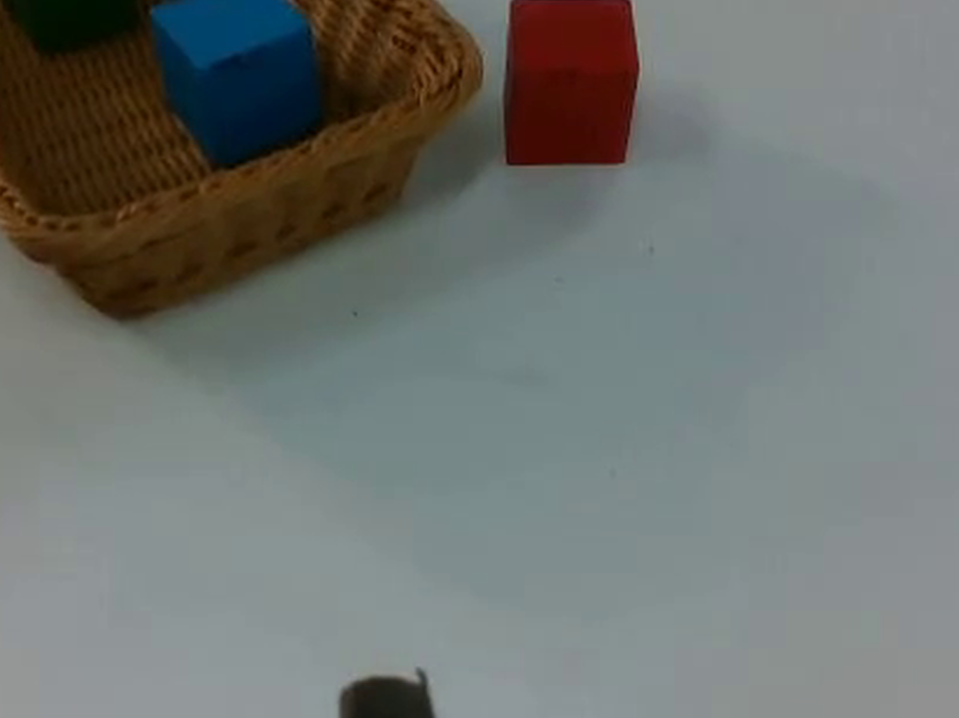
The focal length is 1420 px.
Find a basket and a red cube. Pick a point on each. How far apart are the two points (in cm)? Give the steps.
Basket: pixel (234, 236), depth ≈ 52.7 cm
Red cube: pixel (575, 75), depth ≈ 55.6 cm
Difference across the image ≈ 14.7 cm
Depth difference = 55.6 − 52.7 = 2.9 cm
Total distance = √(difference across the image² + depth difference²) = √(14.7² + 2.9²) = 15.0 cm
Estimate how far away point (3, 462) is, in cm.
50.2
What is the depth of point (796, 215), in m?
0.56
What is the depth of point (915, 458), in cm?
48.2
